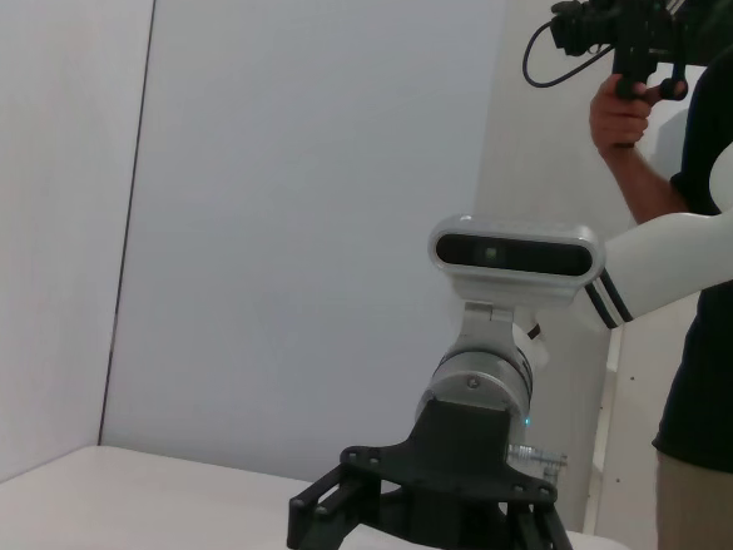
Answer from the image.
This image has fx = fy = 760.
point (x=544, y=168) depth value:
165.7 cm.
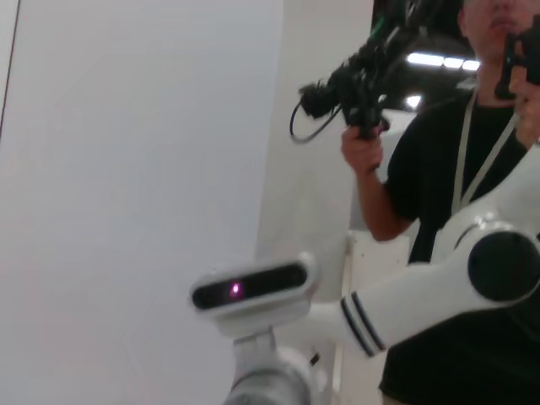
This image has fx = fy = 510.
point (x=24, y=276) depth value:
74.4 cm.
